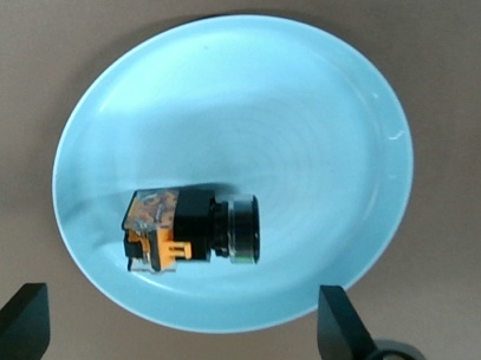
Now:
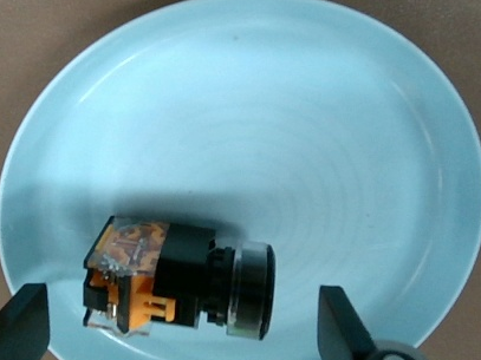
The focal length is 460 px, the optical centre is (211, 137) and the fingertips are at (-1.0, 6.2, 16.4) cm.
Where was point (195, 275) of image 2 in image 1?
[202, 224]
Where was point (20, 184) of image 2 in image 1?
[66, 177]
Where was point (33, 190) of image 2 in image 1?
[76, 179]
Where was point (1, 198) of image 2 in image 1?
[56, 189]
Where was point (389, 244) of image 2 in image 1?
[348, 185]
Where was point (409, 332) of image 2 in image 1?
[370, 249]
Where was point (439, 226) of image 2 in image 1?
[381, 166]
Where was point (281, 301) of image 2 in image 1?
[273, 237]
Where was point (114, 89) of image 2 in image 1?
[124, 97]
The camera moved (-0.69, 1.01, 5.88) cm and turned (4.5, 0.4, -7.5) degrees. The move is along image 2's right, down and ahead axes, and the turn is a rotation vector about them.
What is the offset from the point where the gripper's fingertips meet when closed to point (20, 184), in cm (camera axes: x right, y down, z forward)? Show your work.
Same point in image 1: (66, 177)
Lens distortion: small
With the camera's turn undone = (66, 177) rotated by (-4.5, -0.4, 7.5) degrees = (55, 194)
Shift in x = 55 - 20 = 35 px
Pixels from centre = 55 - 211 = -156 px
Depth = (focal length × move right - pixels from centre × move ahead) / shift = (460 × (-0.69) - (-156) × 5.88) / 35 = (-317.4 - (-917.28)) / 35 = 599.88 / 35 = 17.1 cm
Right of the camera = (x - centre x) × depth / focal length = (20 - 211) × 17.1 / 460 = -7.1 cm
Down from the camera = (y - centre y) × depth / focal length = (184 - 137) × 17.1 / 460 = 1.7 cm
Offset = (right, down, depth) - fingertips = (-7.1, 1.7, 17.1) - (-1.0, 6.2, 16.4) = (-6.1, -4.5, 0.7) cm
Between the fingers? no
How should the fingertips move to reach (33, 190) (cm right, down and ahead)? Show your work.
Same point in image 1: (76, 179)
Lens distortion: small
With the camera's turn undone = (76, 179) rotated by (-4.5, -0.4, 7.5) degrees = (65, 197)
Shift in x = 65 - 33 = 32 px
Pixels from centre = 65 - 211 = -146 px
Depth = (focal length × move right - pixels from centre × move ahead) / shift = (460 × (-0.69) - (-146) × 5.88) / 32 = (-317.4 - (-858.48)) / 32 = 541.08 / 32 = 16.9 cm
Right of the camera = (x - centre x) × depth / focal length = (33 - 211) × 16.9 / 460 = -6.5 cm
Down from the camera = (y - centre y) × depth / focal length = (190 - 137) × 16.9 / 460 = 1.9 cm
Offset = (right, down, depth) - fingertips = (-6.5, 1.9, 16.9) - (-1.0, 6.2, 16.4) = (-5.5, -4.3, 0.5) cm
Between the fingers? no
